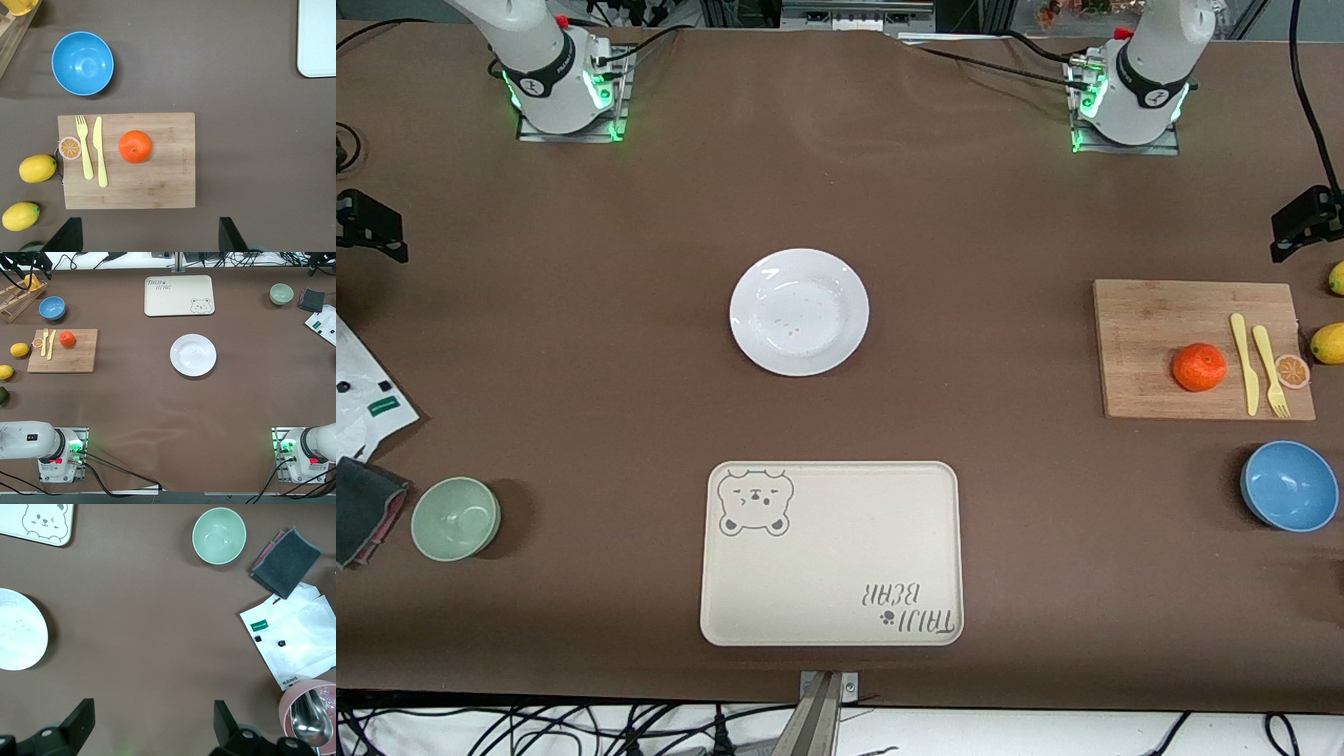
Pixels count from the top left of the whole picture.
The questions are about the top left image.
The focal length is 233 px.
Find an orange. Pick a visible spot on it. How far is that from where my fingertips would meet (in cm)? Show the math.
Where the fingertips would meet: pixel (151, 222), depth: about 16.4 cm
Orange: pixel (136, 146), depth: about 50.6 cm
Forward = object depth - fingertip depth = 50.6 - 16.4 = 34.2 cm
Right of the fingertips: about -5.4 cm
Down from the fingertips: about -3.6 cm
Distance = sqrt(forward^2 + right^2 + down^2) = sqrt(34.2^2 + (-5.4)^2 + (-3.6)^2) = 34.8 cm
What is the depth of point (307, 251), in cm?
60.8
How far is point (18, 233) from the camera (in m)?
0.608
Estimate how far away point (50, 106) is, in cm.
56.4
